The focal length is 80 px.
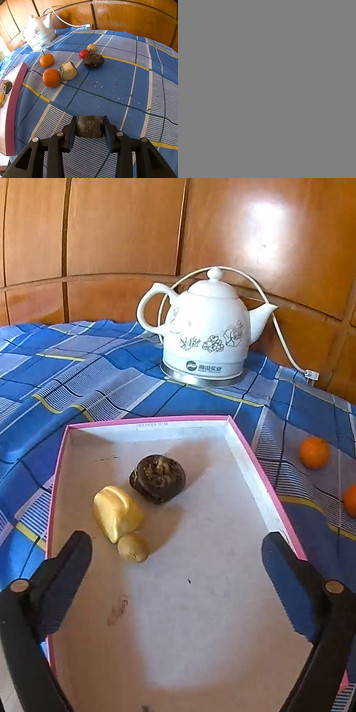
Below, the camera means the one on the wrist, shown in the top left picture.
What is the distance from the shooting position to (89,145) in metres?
0.100

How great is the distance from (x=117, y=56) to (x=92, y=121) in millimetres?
168

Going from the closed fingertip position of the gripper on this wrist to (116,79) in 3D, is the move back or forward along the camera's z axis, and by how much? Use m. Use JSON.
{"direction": "forward", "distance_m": 0.031}

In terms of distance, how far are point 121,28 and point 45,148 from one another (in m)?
0.449

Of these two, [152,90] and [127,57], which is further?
[127,57]

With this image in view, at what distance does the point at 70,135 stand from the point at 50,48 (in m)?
0.309

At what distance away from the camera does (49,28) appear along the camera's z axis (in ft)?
0.915

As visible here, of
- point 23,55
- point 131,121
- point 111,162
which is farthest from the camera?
point 23,55

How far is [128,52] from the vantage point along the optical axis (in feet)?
0.638

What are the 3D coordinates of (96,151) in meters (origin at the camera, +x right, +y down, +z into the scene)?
(0.011, 0.087, 0.094)

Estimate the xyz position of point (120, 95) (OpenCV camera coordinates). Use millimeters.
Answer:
(54, 11, 137)

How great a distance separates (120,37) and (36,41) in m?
0.349

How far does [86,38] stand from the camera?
10.55 inches

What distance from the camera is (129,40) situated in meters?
0.230

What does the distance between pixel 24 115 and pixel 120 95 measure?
0.630ft

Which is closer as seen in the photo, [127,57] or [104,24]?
[127,57]

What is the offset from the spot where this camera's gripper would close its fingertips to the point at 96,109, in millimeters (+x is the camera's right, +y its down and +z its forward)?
(10, -14, 4)

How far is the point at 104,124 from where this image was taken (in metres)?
0.095

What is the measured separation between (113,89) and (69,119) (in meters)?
0.092

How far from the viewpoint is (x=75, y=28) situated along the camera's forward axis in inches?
14.53

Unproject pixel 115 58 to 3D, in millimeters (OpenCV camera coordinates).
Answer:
(63, -73, 187)

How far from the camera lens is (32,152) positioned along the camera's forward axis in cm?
4.3

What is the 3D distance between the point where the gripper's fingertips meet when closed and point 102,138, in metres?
0.036

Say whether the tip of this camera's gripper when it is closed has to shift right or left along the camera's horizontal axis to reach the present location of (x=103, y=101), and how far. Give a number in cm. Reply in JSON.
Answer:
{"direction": "right", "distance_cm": 2.2}

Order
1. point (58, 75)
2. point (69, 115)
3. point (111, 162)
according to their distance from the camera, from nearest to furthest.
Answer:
point (111, 162) < point (69, 115) < point (58, 75)

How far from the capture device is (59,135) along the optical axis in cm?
6.8
